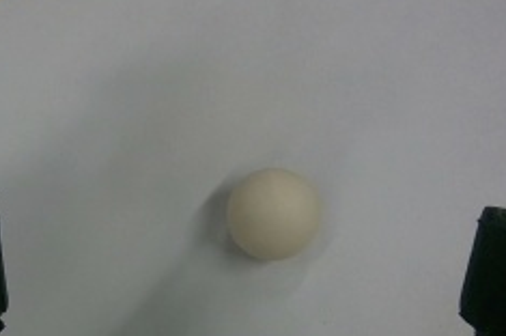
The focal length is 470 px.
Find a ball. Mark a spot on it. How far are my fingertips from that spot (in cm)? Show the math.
Where the fingertips would meet: pixel (229, 235), depth ≈ 11.4 cm
Ball: pixel (276, 212), depth ≈ 18.6 cm
Forward = object depth − fingertip depth = 18.6 − 11.4 = 7.2 cm
Right of the fingertips ≈ 2.5 cm
Down from the fingertips ≈ -0.5 cm
Straight-line distance = √(forward² + right² + down²) = √(7.2² + 2.5² + (-0.5)²) = 7.6 cm
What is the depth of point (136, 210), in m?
0.224
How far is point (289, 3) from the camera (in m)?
0.255
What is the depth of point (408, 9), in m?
0.254
